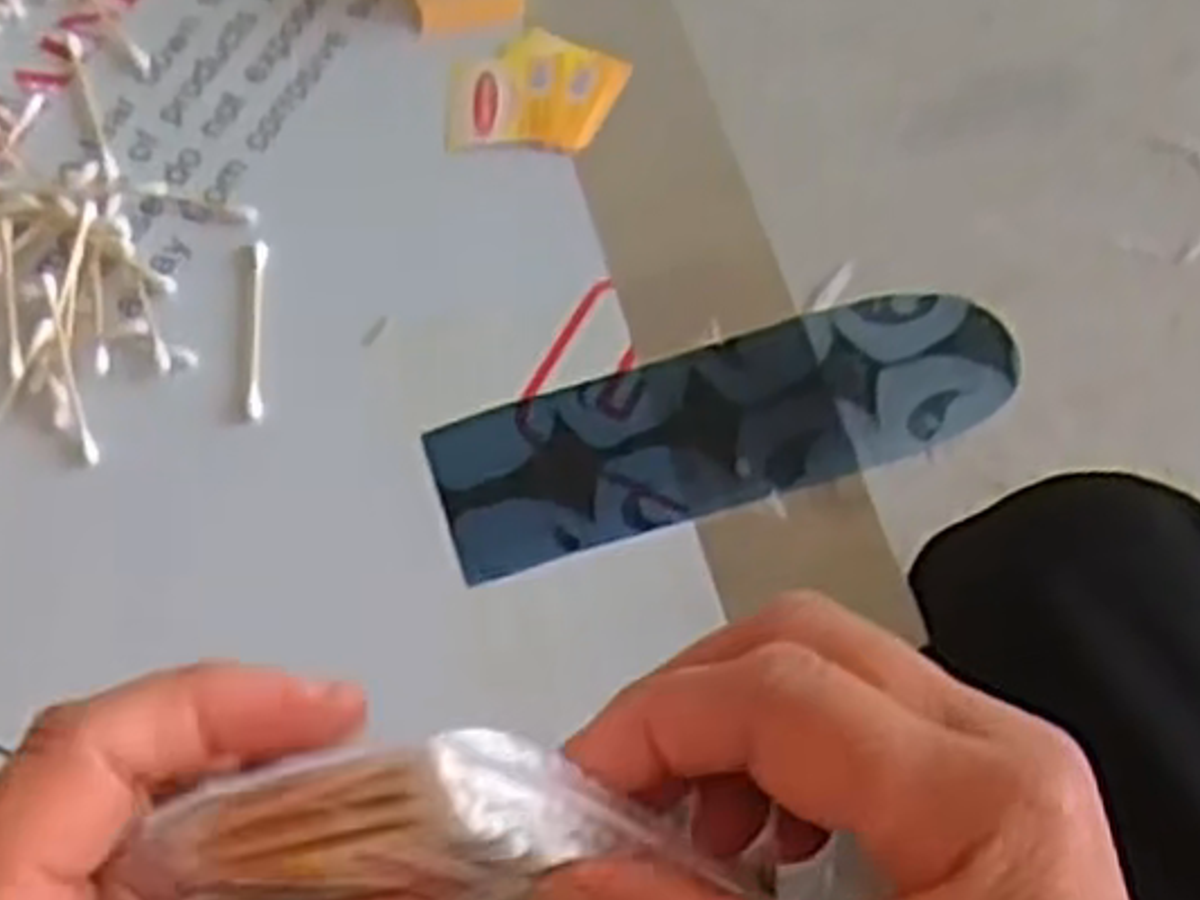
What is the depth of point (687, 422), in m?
0.52
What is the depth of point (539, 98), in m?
0.57
